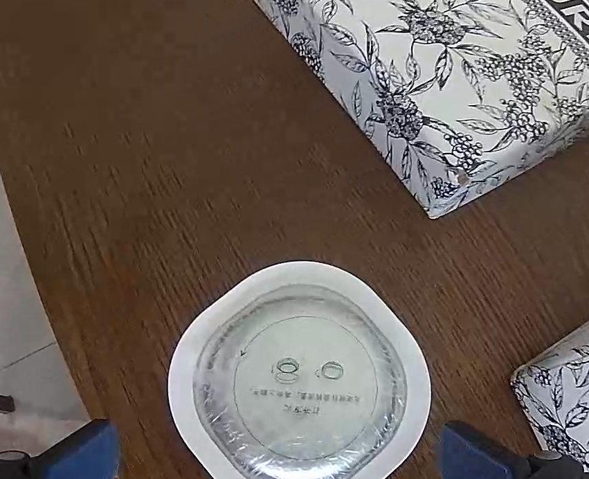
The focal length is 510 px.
Relative to the camera, the spot at pixel column 111, row 46 sits at a depth of 25.2 centimetres.
The distance from the camera to the spot at pixel column 48, row 215 is 21.3 centimetres.
The segment joining the spot at pixel column 434, row 248 and the spot at pixel column 442, row 407 has a length of 6.7 centimetres.
Taking depth into account, the spot at pixel column 479, row 305 and the spot at pixel column 289, row 157 are 10.4 centimetres apart.
Of the spot at pixel column 443, row 180 and the spot at pixel column 289, row 157, the shallower in depth is the spot at pixel column 443, row 180.
From the lens, the spot at pixel column 434, row 248 is about 21.5 centimetres away.
In camera coordinates, the spot at pixel column 479, row 305 has a depth of 20.6 centimetres.
